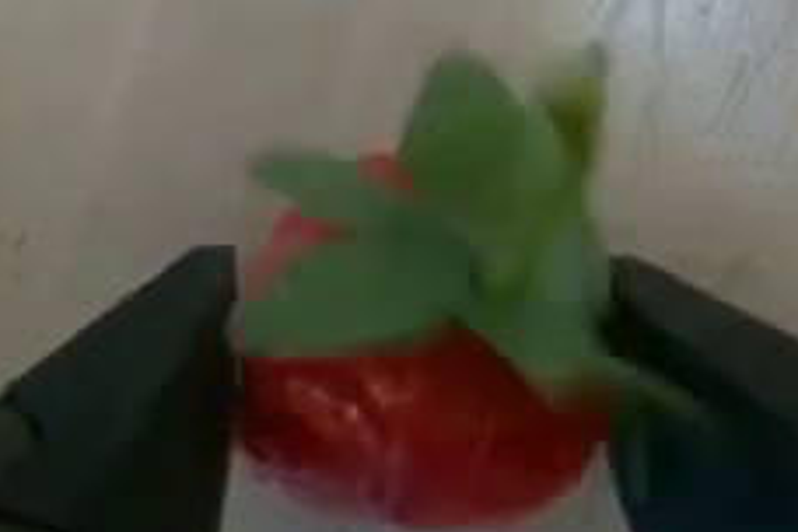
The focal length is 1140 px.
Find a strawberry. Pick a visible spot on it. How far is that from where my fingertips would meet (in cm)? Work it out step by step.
Where the fingertips would meet: pixel (415, 299), depth: about 11.0 cm
Strawberry: pixel (428, 372), depth: about 8.8 cm
Forward = object depth - fingertip depth = 8.8 - 11.0 = -2.2 cm
Right of the fingertips: about -0.1 cm
Down from the fingertips: about 0.2 cm
Straight-line distance = sqrt(forward^2 + right^2 + down^2) = sqrt((-2.2)^2 + (-0.1)^2 + 0.2^2) = 2.2 cm
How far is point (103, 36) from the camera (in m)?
0.11
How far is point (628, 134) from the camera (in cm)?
10.5
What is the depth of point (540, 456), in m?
0.09
